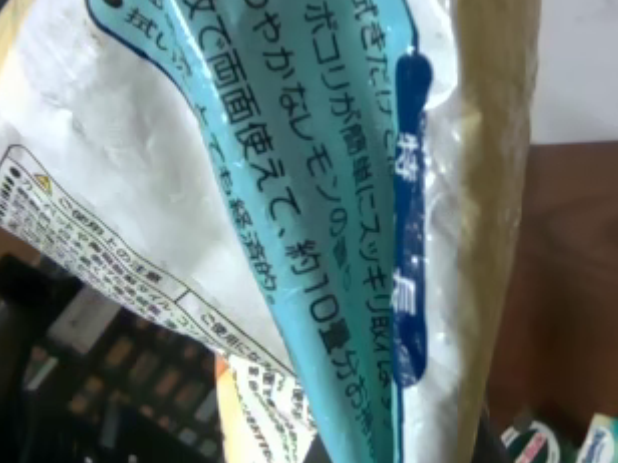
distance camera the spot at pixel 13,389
Approximately 31.7 centimeters.

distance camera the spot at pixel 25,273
Approximately 34.4 centimeters.

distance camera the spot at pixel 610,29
Approximately 49.8 centimeters.

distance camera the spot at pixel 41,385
Approximately 32.7 centimeters.

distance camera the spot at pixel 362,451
Approximately 6.5 centimeters.

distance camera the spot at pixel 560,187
Approximately 61.9 centimeters.

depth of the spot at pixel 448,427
Approximately 6.1 centimeters.

